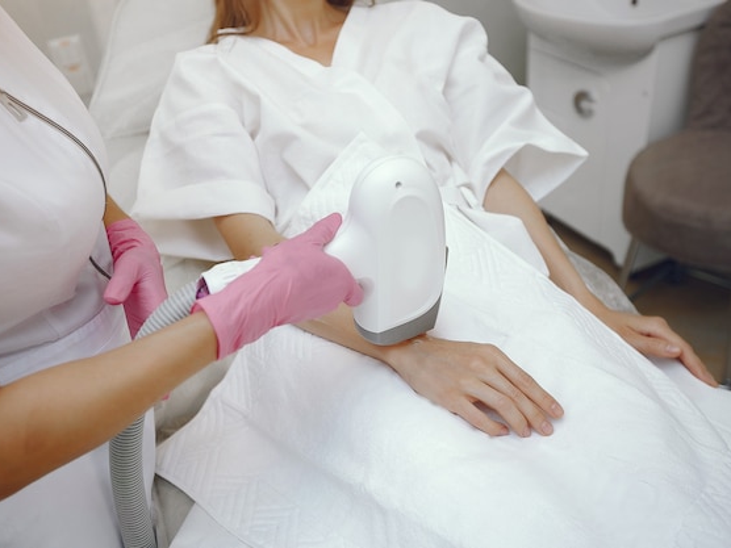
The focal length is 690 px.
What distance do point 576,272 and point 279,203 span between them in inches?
21.0

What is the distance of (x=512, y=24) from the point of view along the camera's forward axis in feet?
7.43

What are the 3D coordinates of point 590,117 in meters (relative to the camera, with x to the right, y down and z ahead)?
(0.69, -0.48, 2.10)

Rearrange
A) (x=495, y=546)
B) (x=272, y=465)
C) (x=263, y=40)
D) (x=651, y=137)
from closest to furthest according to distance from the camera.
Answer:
(x=495, y=546)
(x=272, y=465)
(x=263, y=40)
(x=651, y=137)

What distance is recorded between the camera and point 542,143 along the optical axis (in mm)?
1293

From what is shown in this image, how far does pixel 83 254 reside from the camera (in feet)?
2.48

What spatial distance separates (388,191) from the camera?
70 centimetres

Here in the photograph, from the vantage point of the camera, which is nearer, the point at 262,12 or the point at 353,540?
the point at 353,540

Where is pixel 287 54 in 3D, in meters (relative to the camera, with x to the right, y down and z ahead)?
(-0.14, -0.40, 1.25)

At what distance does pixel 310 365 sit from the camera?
0.92m

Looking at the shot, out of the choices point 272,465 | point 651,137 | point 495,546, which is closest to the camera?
point 495,546

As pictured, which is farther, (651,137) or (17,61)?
(651,137)

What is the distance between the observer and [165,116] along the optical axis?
1261 millimetres

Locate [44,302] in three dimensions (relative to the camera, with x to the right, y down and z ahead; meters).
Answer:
(-0.35, 0.03, 0.74)

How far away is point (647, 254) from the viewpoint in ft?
7.11

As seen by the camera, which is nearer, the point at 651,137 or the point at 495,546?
the point at 495,546

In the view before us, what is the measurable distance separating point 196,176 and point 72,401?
0.67 meters

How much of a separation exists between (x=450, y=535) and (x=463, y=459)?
82 mm

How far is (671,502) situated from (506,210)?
0.65 meters

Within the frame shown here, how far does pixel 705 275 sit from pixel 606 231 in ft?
1.14

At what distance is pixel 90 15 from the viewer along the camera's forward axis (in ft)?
5.30

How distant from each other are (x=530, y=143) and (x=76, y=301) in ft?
2.81

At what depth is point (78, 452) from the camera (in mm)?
577
